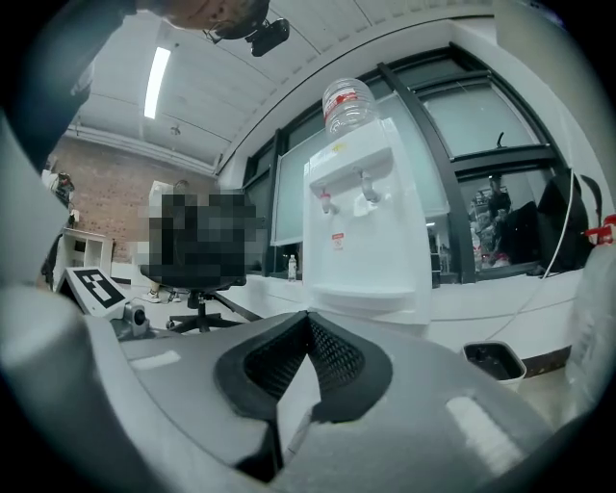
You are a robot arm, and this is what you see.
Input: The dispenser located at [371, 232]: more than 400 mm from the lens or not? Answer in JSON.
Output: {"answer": false}
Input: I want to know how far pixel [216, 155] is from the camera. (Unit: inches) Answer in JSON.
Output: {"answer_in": 102.0}
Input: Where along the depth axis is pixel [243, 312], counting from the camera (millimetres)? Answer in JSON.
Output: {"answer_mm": 1217}
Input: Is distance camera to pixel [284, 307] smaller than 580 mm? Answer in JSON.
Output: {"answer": false}
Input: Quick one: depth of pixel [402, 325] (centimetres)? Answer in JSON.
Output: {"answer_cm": 22.4}
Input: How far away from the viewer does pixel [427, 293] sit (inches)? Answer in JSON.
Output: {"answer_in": 7.2}
